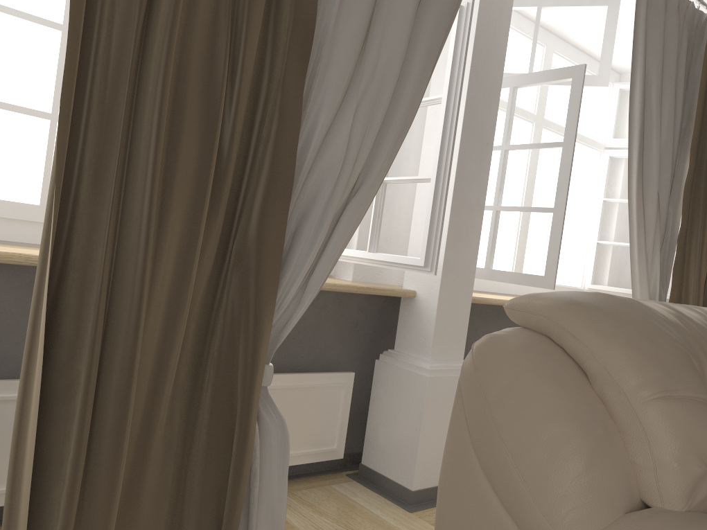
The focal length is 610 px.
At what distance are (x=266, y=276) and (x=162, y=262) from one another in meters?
0.25

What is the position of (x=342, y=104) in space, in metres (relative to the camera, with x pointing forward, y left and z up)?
(1.59, 0.03, 0.41)

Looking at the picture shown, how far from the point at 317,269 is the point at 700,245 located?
1.95m

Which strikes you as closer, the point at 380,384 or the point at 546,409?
the point at 546,409

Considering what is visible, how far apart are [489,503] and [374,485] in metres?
1.34

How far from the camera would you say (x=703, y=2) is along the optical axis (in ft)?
8.95

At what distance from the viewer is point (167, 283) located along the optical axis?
48.4 inches

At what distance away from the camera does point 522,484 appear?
1132 millimetres

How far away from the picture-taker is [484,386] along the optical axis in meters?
1.26

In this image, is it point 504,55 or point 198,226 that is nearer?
point 198,226

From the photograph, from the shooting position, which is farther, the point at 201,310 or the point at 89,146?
the point at 201,310

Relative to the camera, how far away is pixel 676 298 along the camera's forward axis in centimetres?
273

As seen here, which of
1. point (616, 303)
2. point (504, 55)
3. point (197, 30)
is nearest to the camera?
point (197, 30)

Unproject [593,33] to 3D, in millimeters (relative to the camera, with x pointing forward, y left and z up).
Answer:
(3393, -1326, 1278)

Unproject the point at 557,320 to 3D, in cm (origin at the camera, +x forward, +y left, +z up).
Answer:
(127, -42, -11)

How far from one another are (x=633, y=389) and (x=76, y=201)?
3.59ft

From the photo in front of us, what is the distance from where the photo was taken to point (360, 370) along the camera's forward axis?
2.64m

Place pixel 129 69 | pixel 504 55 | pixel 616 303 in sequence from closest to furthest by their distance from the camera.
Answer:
pixel 129 69 → pixel 616 303 → pixel 504 55

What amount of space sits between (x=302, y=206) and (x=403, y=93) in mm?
437

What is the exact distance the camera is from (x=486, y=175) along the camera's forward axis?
2.48 meters

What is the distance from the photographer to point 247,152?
4.60 ft

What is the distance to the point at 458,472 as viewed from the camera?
1.28 metres

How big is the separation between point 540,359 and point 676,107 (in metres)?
1.99
